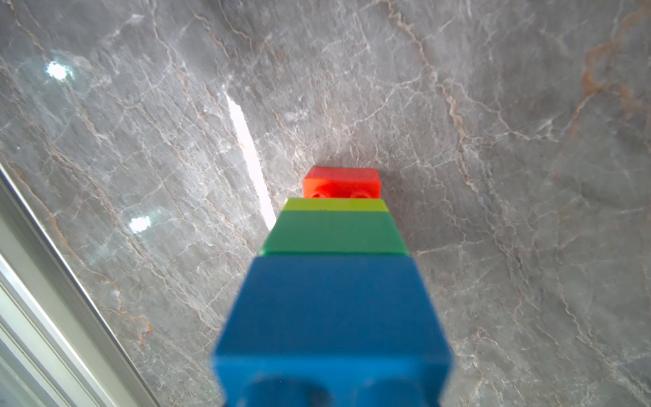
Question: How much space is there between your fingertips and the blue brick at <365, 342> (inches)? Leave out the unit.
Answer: 2.5

